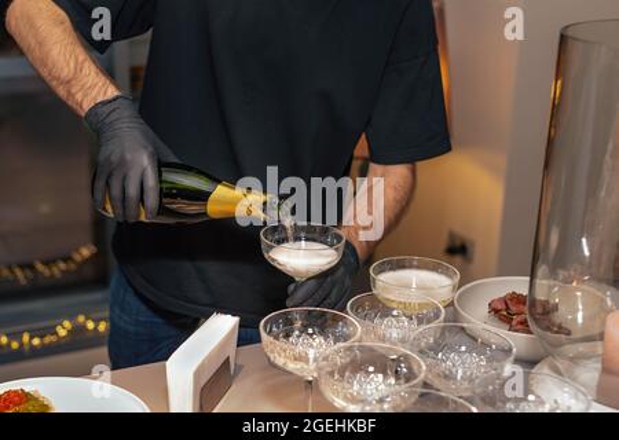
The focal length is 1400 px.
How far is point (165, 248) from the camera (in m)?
1.986
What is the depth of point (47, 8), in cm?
187.4
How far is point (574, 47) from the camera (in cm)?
149.3
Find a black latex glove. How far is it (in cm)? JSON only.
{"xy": [127, 158], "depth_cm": 164.4}
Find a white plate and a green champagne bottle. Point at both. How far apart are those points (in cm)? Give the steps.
White plate: at (479, 312), depth ≈ 175.1 cm
Green champagne bottle: at (201, 198), depth ≈ 169.3 cm
Difference across the image ≈ 37.3 cm
Depth difference = 175.1 − 169.3 = 5.8 cm
Straight-line distance = √(difference across the image² + depth difference²) = √(37.3² + 5.8²) = 37.7 cm
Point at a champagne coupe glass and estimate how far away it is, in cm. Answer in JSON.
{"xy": [370, 377], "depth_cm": 145.8}
